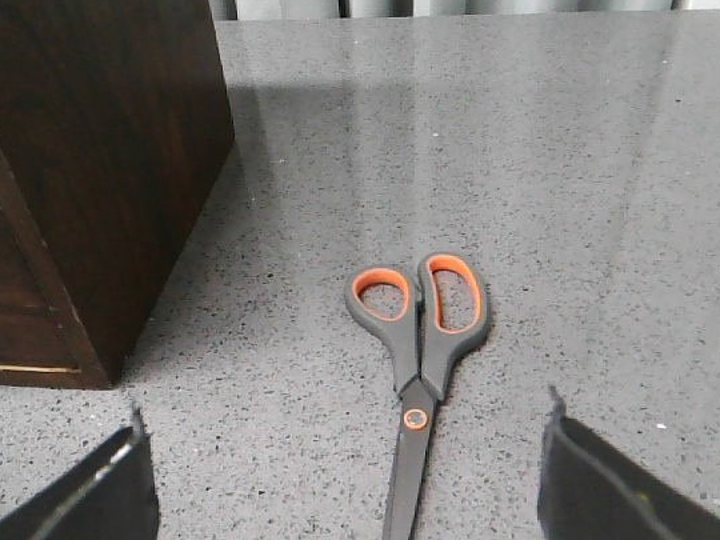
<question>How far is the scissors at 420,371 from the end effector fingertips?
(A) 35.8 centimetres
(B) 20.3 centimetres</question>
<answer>B</answer>
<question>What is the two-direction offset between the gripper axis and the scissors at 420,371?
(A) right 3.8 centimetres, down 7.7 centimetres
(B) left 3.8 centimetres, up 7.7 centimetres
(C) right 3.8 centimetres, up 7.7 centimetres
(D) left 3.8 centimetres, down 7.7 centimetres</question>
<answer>A</answer>
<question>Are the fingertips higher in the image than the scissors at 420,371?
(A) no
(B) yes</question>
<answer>A</answer>
